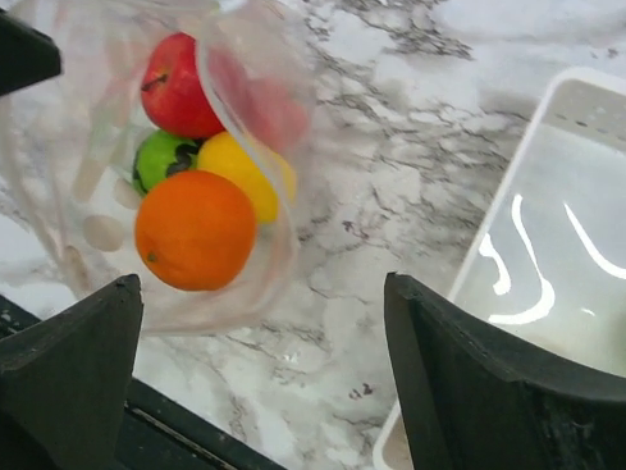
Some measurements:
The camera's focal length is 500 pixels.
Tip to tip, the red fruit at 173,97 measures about 67 mm.
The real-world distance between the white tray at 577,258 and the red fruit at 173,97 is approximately 321 mm.
